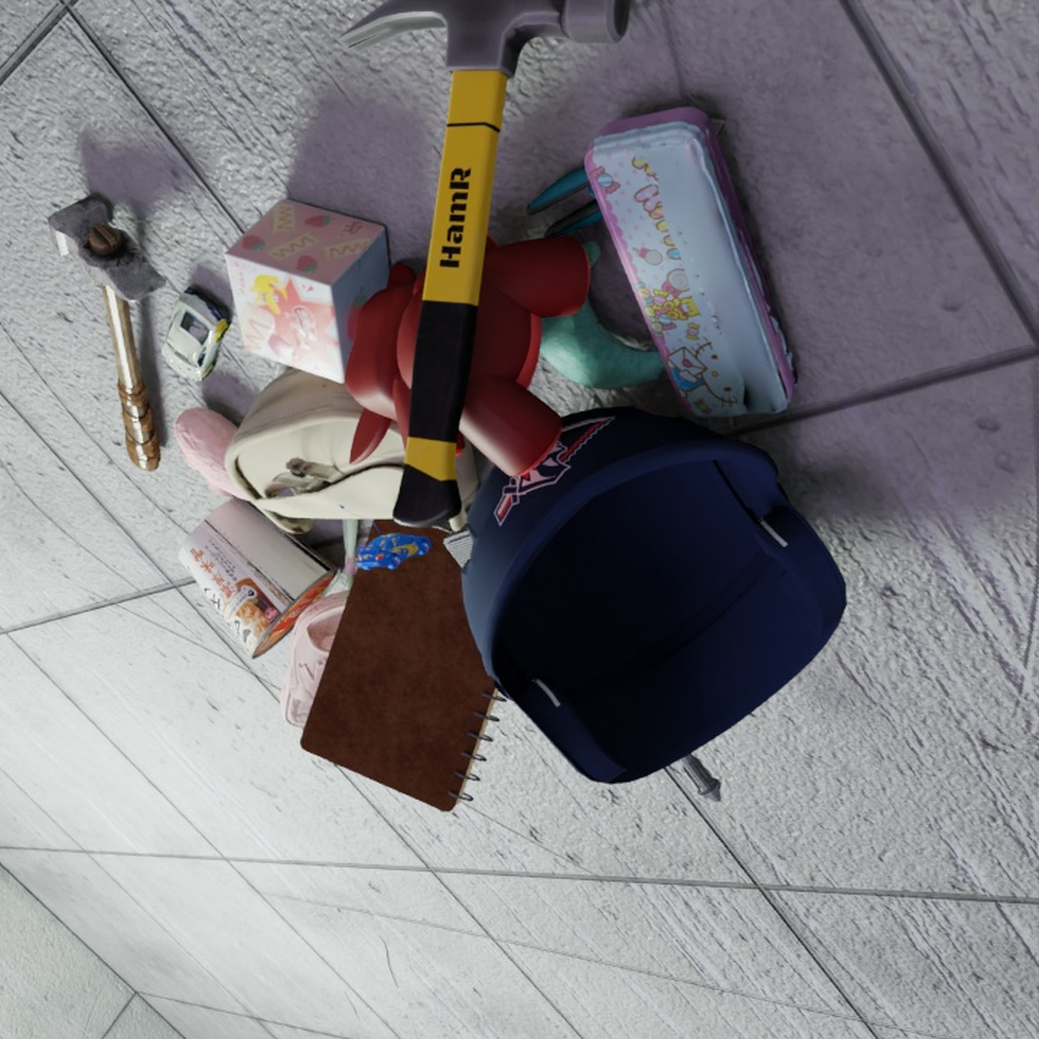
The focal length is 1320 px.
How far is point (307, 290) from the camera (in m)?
0.942
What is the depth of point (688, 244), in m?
0.789
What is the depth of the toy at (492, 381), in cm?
88.4
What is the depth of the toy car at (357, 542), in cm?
108.2
